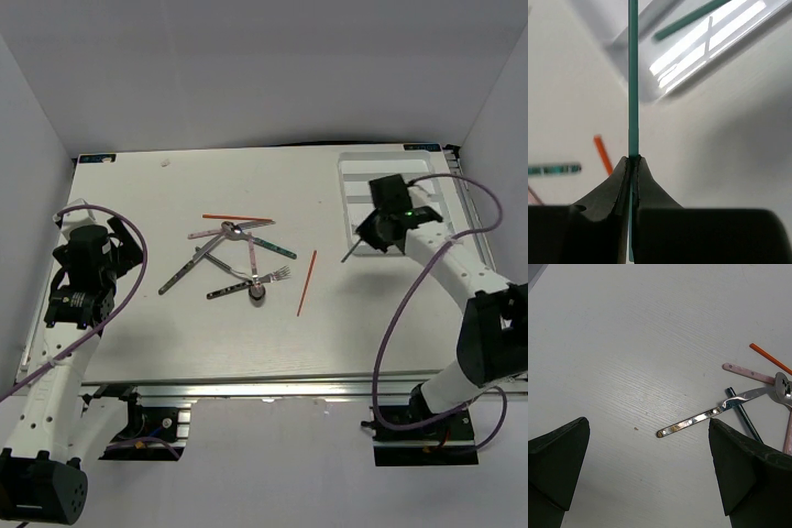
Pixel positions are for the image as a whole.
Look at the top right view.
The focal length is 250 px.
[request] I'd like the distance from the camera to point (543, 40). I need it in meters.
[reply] 0.280m.
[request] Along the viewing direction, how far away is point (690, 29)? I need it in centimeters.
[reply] 22.7cm.
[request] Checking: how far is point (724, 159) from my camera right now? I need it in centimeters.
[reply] 25.1cm.
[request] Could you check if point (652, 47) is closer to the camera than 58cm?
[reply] Yes.
